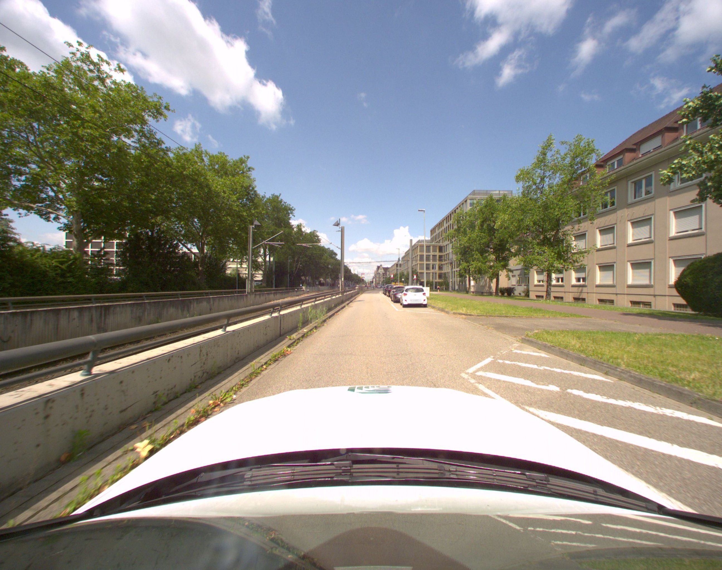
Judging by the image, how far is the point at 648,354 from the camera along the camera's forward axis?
5.39 m

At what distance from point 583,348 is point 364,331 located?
5675 millimetres

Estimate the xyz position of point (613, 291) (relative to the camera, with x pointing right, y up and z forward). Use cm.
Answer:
(2338, -79, 2553)

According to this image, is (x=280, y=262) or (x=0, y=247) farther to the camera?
(x=280, y=262)

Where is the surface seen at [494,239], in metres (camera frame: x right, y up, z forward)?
(16.43, 5.50, 34.46)

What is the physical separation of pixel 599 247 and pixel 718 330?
72.1 ft

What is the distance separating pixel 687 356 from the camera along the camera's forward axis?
5319mm

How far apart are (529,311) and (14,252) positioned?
96.0ft

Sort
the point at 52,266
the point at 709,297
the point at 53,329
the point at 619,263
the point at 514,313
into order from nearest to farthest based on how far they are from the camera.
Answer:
the point at 53,329 < the point at 514,313 < the point at 709,297 < the point at 52,266 < the point at 619,263

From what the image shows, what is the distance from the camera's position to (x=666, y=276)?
2091cm

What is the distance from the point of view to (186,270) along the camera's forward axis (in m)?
31.0

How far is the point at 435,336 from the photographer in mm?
8157

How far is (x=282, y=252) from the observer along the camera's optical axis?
68670 millimetres

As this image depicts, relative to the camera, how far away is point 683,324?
10629mm

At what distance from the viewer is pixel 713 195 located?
31.0ft

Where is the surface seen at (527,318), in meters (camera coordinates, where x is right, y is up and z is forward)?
(7.50, -1.60, 12.57)

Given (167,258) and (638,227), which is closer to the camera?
(638,227)

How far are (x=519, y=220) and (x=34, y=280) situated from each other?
36522 millimetres

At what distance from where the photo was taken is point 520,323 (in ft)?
34.5

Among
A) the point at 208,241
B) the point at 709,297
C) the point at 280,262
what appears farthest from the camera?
the point at 280,262

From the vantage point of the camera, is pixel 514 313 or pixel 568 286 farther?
pixel 568 286

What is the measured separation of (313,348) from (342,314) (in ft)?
26.2

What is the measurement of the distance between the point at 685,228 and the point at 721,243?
2.67 metres
